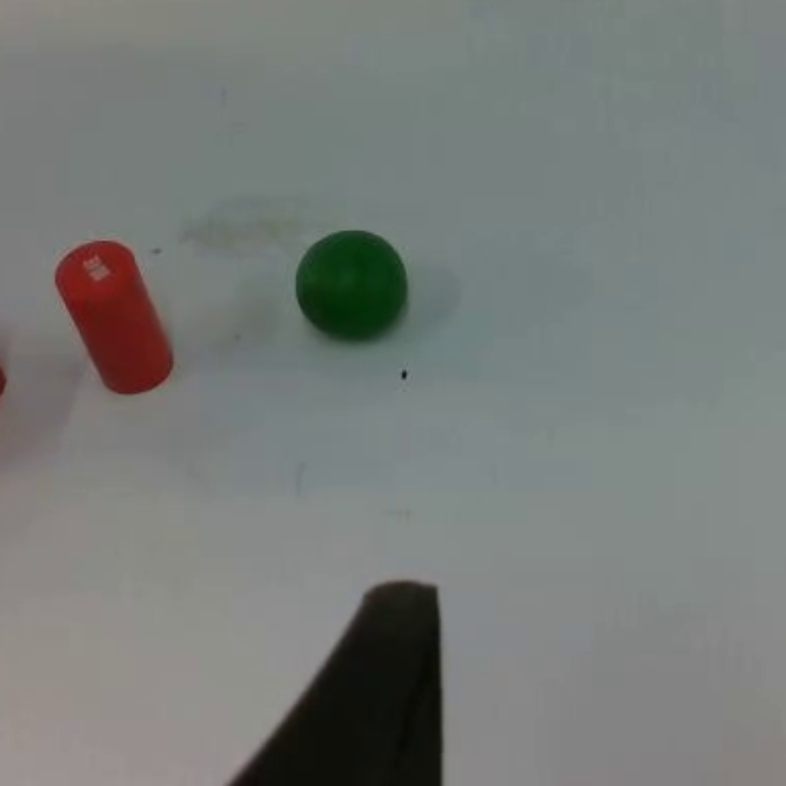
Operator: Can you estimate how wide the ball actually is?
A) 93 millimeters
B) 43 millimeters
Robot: B) 43 millimeters
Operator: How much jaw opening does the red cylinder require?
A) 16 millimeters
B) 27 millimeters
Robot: B) 27 millimeters
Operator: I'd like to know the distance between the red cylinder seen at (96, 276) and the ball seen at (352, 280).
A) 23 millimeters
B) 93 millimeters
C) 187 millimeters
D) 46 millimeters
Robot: B) 93 millimeters
